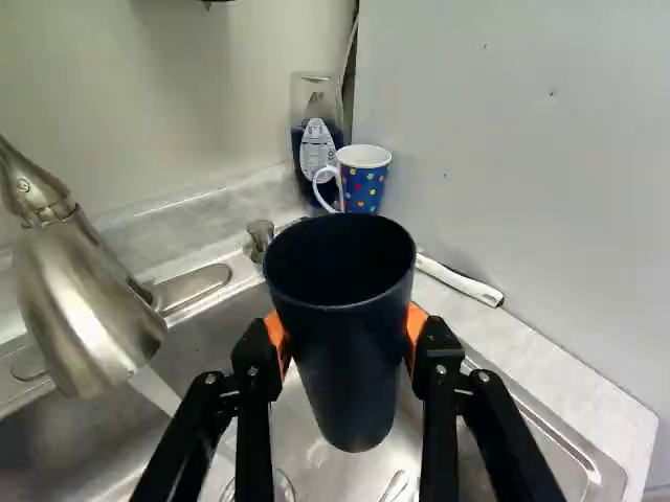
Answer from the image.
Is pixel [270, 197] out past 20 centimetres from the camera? Yes
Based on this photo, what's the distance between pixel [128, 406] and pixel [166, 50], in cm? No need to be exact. I'd say 46 centimetres.
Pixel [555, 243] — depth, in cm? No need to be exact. The depth is 28 centimetres.
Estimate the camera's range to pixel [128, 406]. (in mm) 337 millimetres or so.
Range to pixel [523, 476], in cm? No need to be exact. Roughly 8 centimetres.
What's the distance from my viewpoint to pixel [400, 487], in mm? Depth: 373 millimetres.
